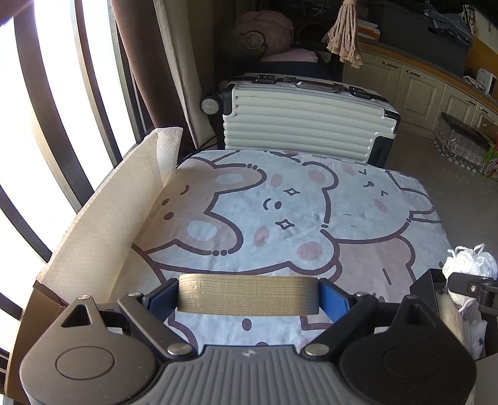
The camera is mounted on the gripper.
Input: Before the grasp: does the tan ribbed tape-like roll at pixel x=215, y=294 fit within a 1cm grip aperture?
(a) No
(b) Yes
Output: a
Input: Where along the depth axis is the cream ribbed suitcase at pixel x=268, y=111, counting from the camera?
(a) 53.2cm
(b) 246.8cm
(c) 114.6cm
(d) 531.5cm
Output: a
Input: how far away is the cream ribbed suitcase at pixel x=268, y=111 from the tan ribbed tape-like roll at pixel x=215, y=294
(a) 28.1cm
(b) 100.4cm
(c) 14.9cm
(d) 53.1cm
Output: d
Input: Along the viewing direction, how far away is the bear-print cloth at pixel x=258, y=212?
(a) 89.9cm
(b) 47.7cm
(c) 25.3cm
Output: b
